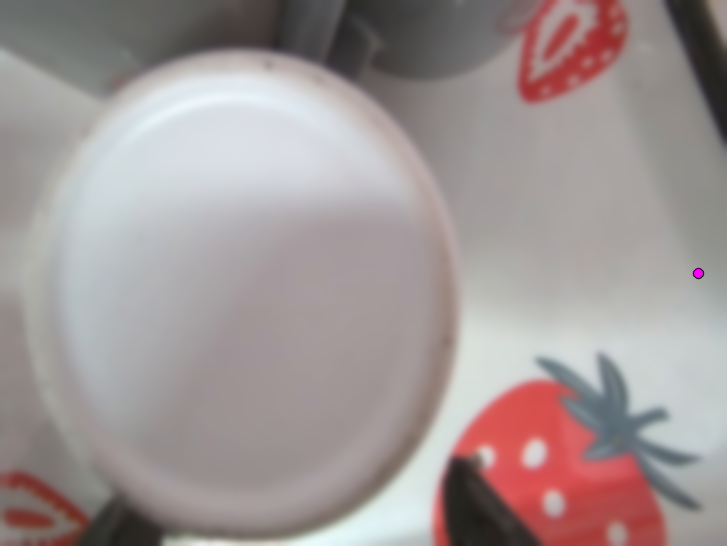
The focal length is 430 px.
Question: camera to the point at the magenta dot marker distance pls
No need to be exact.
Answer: 14cm.

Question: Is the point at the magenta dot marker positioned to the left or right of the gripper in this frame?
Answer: Right.

